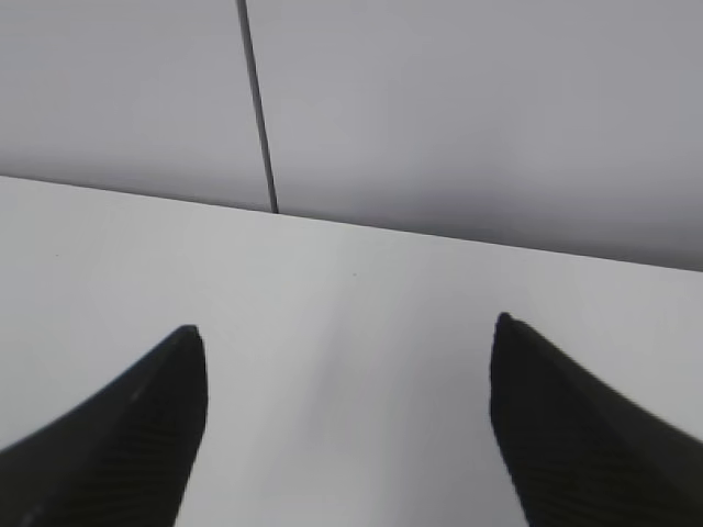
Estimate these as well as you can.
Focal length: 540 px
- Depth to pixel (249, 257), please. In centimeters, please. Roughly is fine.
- 37 cm
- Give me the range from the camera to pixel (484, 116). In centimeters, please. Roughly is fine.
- 36 cm
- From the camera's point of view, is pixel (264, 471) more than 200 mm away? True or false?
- True
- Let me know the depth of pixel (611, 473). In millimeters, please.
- 71 mm
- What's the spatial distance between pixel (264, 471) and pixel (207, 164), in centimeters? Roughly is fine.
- 25 cm
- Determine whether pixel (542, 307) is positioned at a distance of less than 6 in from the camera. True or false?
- False
